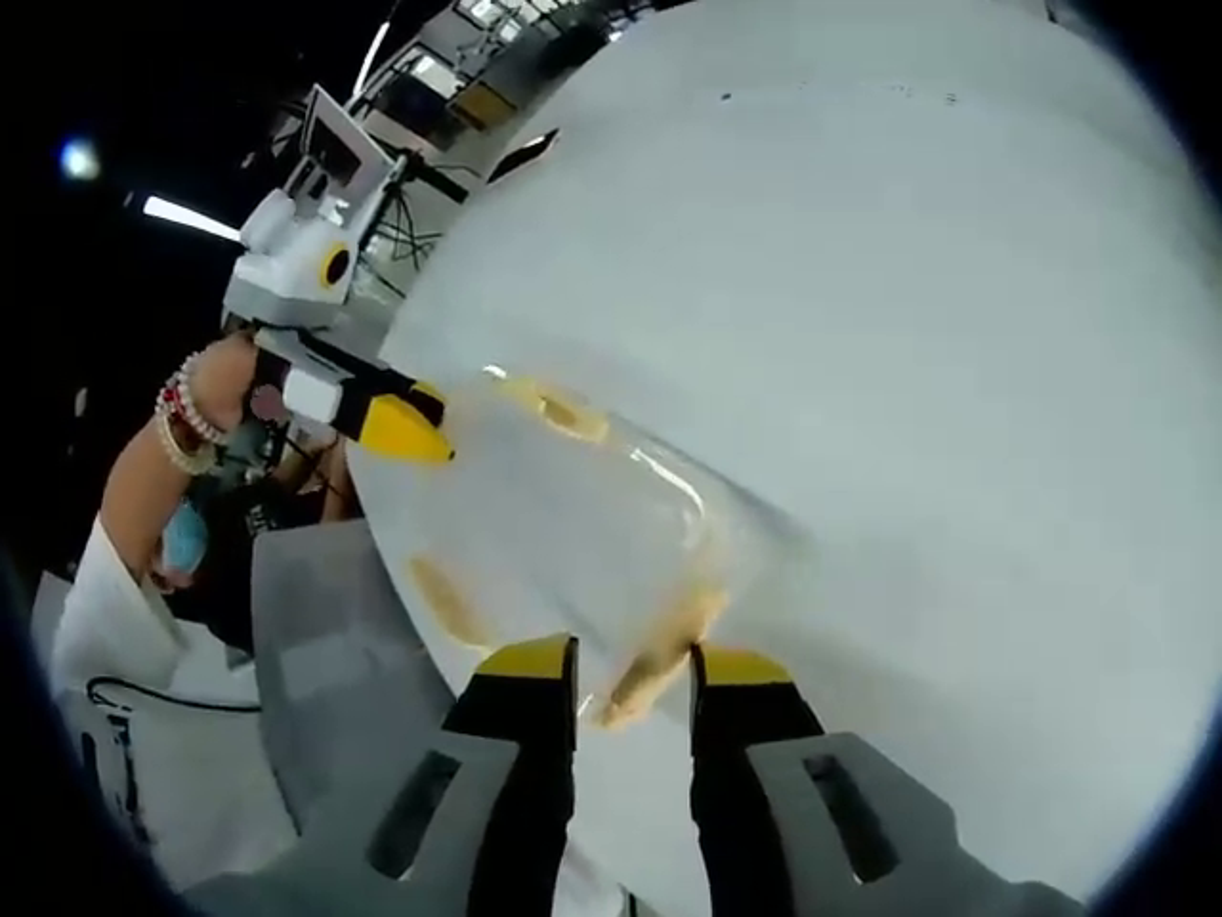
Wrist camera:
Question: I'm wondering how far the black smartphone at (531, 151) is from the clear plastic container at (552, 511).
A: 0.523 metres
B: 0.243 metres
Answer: A

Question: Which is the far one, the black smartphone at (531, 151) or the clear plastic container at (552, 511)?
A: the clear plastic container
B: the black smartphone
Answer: B

